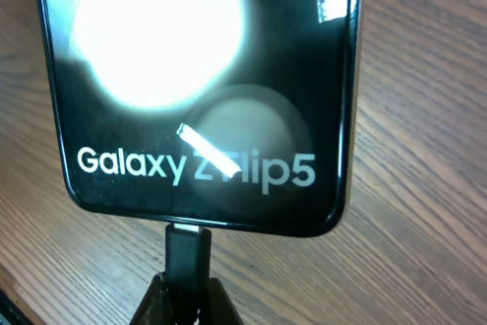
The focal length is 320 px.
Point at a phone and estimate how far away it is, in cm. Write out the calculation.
Pixel: (203, 85)
Edge pixels: (55, 118), (354, 118)
Size in the image = 354 - 55 = 299 px
Actual size ≈ 7.0 cm
Depth = focal length * actual size / size in the image = 320 * 7.0 / 299 = 7.5 cm
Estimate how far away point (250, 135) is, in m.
0.068
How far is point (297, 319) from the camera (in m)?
0.274
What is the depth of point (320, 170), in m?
0.066
